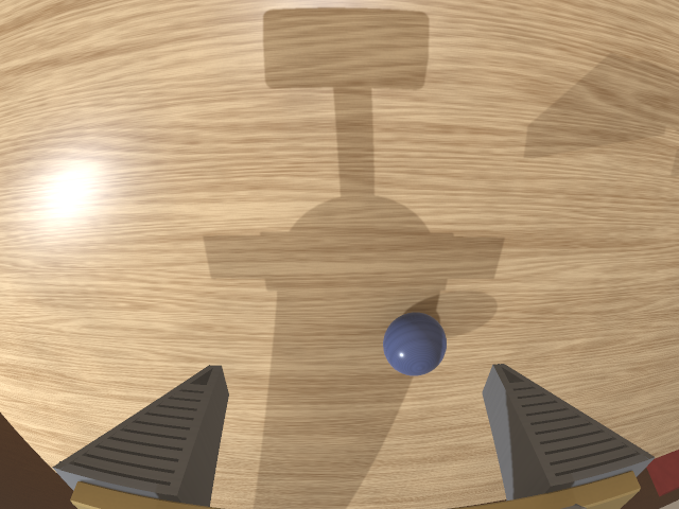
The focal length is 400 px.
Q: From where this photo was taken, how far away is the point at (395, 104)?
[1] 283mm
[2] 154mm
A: 2
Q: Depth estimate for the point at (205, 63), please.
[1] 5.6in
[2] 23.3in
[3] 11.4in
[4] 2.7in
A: 1
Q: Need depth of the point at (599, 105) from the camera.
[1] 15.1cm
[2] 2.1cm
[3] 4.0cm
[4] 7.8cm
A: 1
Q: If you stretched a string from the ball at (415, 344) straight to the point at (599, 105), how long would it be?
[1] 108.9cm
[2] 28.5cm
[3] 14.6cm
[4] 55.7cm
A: 3
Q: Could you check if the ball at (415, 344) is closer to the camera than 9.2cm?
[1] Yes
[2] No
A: 2
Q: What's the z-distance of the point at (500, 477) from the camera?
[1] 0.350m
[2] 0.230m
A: 1
